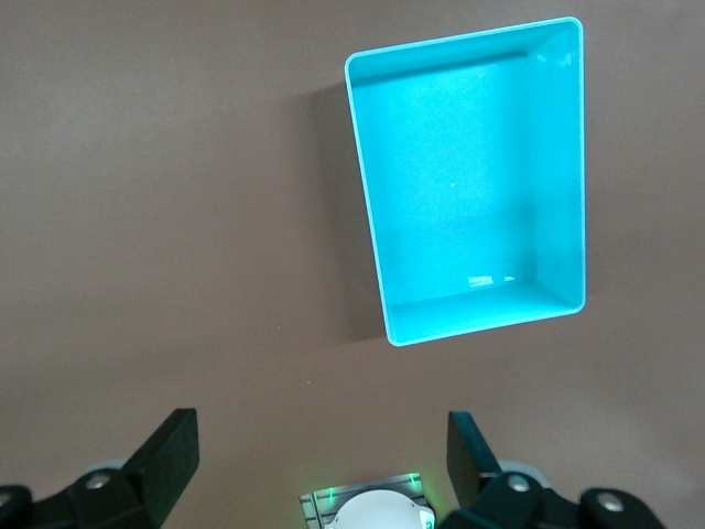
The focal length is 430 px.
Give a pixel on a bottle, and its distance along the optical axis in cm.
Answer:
I can't spot any bottle.
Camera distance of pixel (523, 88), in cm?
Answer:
52.7 cm, roughly.
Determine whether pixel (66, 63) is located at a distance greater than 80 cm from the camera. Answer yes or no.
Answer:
no
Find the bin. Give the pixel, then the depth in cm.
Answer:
(473, 176), 55.2 cm
